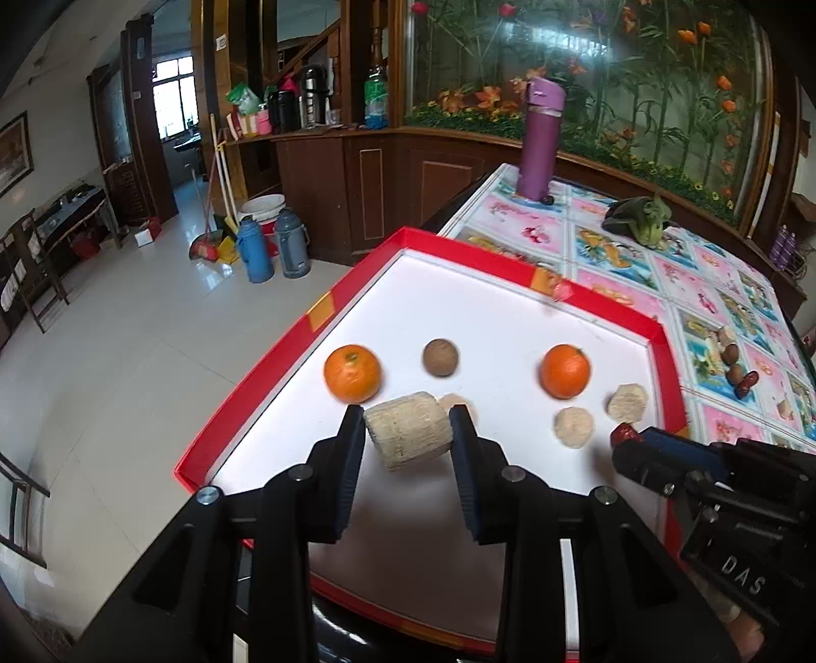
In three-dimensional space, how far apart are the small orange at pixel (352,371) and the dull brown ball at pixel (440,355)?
Best guess: 5.1 centimetres.
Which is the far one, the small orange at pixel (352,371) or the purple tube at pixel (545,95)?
That's the purple tube.
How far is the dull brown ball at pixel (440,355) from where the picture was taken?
17.7 centimetres from the camera.
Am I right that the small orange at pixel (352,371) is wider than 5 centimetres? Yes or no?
no
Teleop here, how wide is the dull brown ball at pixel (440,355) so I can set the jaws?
Approximately 2.1 centimetres.
